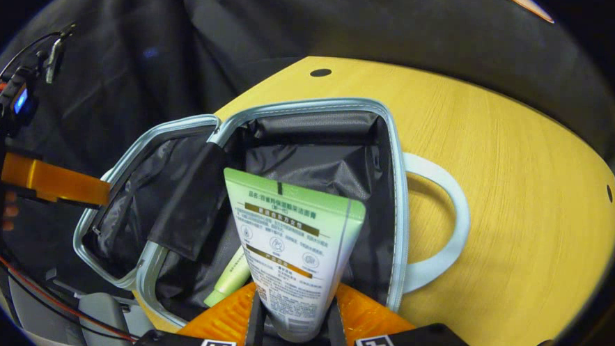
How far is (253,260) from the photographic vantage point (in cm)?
8.8

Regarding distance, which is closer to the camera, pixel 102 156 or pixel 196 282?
pixel 196 282

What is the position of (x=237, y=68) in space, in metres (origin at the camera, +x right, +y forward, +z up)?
(-0.249, 0.712, 0.442)

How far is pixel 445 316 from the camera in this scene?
0.149 m

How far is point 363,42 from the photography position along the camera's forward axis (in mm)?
473

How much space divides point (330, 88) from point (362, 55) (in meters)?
0.190

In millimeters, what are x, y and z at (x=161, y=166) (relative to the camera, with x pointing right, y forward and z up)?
(-242, 316, 16)

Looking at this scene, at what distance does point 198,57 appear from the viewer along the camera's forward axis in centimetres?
64.5

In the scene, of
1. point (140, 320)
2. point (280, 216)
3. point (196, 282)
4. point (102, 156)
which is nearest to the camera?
point (280, 216)

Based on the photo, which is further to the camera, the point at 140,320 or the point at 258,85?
the point at 140,320

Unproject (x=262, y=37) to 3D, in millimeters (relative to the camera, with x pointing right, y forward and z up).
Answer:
(-134, 586, 498)

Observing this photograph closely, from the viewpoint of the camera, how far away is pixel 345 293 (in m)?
0.116

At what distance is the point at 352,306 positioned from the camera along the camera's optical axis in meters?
0.101

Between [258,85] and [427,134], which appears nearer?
[427,134]

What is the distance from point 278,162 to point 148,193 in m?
0.212

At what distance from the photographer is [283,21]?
506 mm

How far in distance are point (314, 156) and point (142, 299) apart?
285 mm

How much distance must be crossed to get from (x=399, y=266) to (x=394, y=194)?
0.070m

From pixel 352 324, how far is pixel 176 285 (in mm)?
191

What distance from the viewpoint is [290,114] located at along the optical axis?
0.302 metres

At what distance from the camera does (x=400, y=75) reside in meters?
0.457

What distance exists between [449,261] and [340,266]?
0.137 metres

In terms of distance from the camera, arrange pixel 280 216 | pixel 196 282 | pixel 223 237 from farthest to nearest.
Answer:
pixel 223 237 → pixel 196 282 → pixel 280 216
